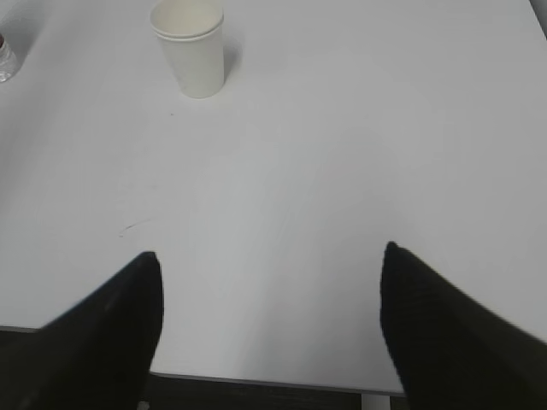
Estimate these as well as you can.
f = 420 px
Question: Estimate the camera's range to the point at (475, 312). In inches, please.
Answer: 3.3 in

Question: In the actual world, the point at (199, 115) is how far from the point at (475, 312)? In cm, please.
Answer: 41.5 cm

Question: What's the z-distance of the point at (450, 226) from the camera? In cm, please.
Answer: 38.1 cm

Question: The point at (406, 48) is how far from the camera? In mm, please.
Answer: 522 mm

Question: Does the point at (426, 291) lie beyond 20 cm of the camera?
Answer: no

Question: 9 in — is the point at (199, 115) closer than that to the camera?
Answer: no

